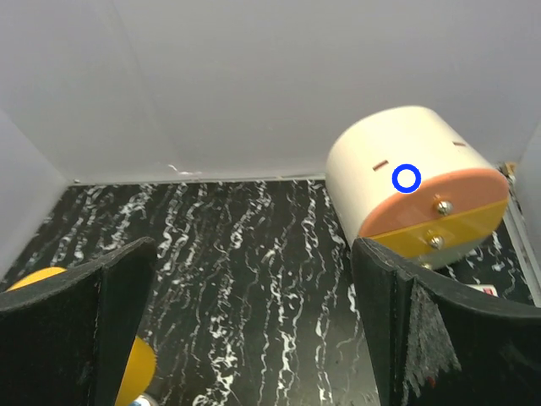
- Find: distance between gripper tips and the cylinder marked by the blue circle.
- Roughly 0.335 m.
